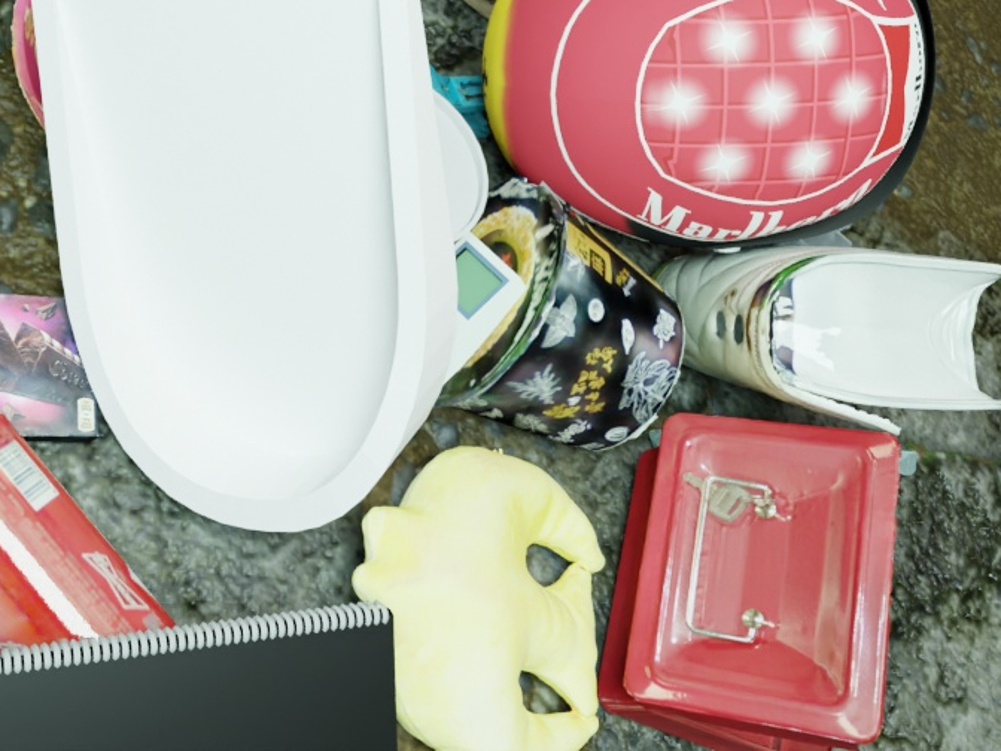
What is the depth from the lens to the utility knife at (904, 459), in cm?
87.1
